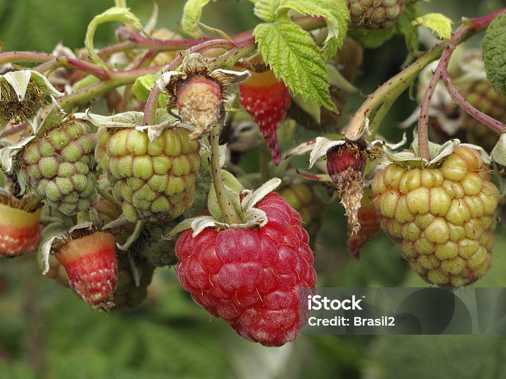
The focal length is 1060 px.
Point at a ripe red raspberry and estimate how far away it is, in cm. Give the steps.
Location: (251, 274)
Edge pixels: (179, 239), (308, 312)
Size in the image = √((308 − 179)² + (312 − 239)²) = 148 px
Real size ≈ 2.1 cm
Depth = focal length × real size ÷ size in the image = 1060 × 2.1 ÷ 148 = 15.0 cm
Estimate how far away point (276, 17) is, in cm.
15.7
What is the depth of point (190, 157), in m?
0.142
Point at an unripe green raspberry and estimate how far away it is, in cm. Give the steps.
Location: (440, 216)
Edge pixels: (414, 167), (475, 280)
Size in the image = √((475 − 414)² + (280 − 167)²) = 128 px
Real size ≈ 1.8 cm
Depth = focal length × real size ÷ size in the image = 1060 × 1.8 ÷ 128 = 14.9 cm
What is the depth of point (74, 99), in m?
0.159
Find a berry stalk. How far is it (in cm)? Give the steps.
Location: (444, 76)
Edge pixels: (422, 156), (475, 18)
Size in the image = √((475 − 422)² + (156 − 18)²) = 148 px
Real size ≈ 2.2 cm
Depth = focal length × real size ÷ size in the image = 1060 × 2.2 ÷ 148 = 15.8 cm
